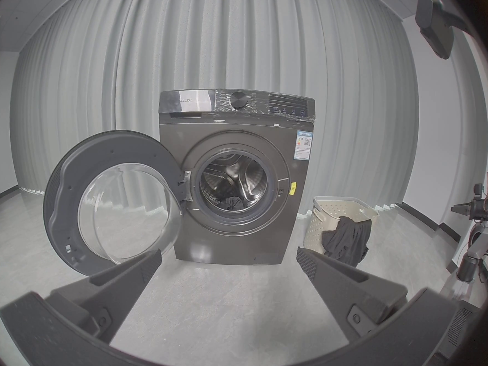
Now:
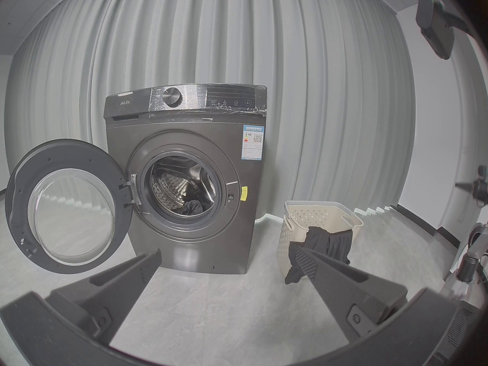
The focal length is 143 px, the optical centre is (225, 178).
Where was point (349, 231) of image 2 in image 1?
[369, 220]
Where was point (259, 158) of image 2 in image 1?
[307, 158]
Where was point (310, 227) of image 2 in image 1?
[341, 217]
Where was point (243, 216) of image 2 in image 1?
[289, 209]
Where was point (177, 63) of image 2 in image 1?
[210, 65]
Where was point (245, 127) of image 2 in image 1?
[298, 132]
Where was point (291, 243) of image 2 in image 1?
[324, 232]
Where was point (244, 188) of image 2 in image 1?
[293, 184]
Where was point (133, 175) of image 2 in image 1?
[188, 172]
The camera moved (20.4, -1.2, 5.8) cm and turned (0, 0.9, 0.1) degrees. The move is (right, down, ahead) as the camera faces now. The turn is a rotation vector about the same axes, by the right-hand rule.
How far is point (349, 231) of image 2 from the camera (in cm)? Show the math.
Same point in image 1: (369, 220)
Lens distortion: too large to triangulate
Depth by eye ≈ 49.7 cm
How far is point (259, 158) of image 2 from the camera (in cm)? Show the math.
Same point in image 1: (307, 158)
Lens distortion: too large to triangulate
Depth by eye ≈ 46.2 cm
